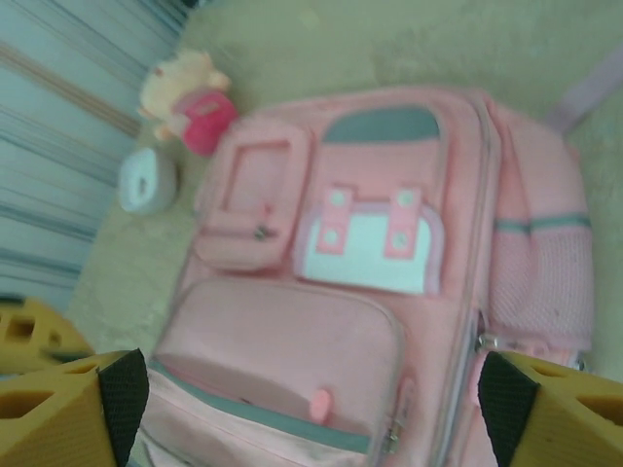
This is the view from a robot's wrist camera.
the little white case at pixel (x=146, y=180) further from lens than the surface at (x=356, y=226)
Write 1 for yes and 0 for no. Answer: 1
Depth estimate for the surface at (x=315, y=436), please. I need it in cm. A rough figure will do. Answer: 23 cm
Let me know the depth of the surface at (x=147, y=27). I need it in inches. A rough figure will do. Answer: 29 in
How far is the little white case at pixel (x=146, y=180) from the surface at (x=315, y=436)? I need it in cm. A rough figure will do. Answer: 47 cm
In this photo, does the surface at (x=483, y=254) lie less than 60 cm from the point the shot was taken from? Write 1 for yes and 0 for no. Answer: 1
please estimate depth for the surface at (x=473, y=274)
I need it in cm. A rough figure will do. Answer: 26 cm
